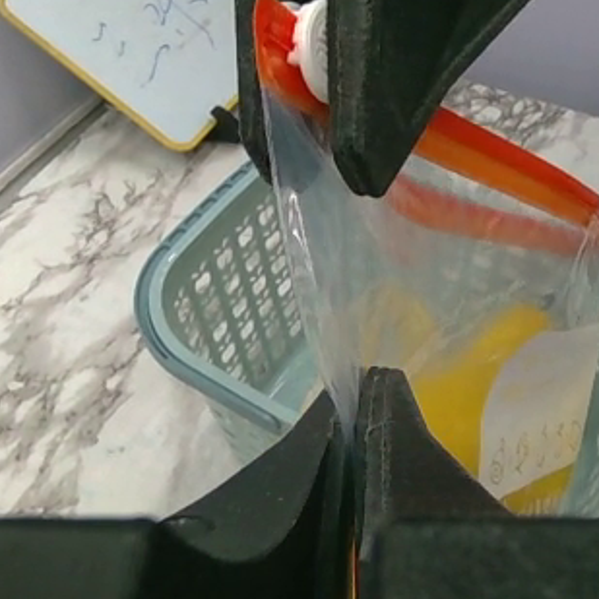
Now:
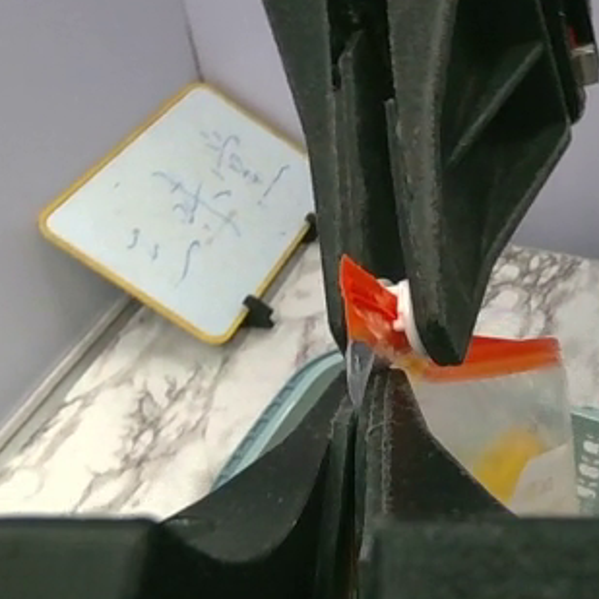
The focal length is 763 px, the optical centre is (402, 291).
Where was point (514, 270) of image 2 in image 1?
[496, 112]
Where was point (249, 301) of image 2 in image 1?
[217, 112]
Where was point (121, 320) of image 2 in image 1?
[84, 124]
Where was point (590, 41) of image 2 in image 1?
moved
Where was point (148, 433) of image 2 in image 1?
[102, 233]
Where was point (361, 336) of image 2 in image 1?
moved
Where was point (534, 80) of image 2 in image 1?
moved
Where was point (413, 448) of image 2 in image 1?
on the gripper
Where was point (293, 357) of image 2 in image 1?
hidden
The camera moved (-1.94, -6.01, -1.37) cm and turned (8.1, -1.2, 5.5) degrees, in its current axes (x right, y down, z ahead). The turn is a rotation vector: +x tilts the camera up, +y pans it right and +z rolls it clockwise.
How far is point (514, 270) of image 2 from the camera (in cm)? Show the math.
In image 1: (496, 112)
Lens distortion: small
With the camera's turn undone = (496, 112) rotated by (-8.1, 1.2, -5.5) degrees = (498, 214)
Parallax in y = 214 - 270 = -56 px
Pixels from centre = 214 - 291 = -77 px
Depth = (focal length * move down - pixels from centre * move ahead) / parallax = (763 * (-6.01) - (-77) * (-1.37)) / (-56) = (-4585.63 - 105.49) / (-56) = -4691.12 / (-56) = 83.8 cm
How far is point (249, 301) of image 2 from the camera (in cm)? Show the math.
In image 1: (217, 112)
Lens distortion: small
With the camera's turn undone = (217, 112) rotated by (-8.1, 1.2, -5.5) degrees = (227, 240)
Parallax in y = 240 - 301 = -61 px
Pixels from centre = 240 - 291 = -51 px
Depth = (focal length * move down - pixels from centre * move ahead) / parallax = (763 * (-6.01) - (-51) * (-1.37)) / (-61) = (-4585.63 - 69.87) / (-61) = -4655.5 / (-61) = 76.3 cm
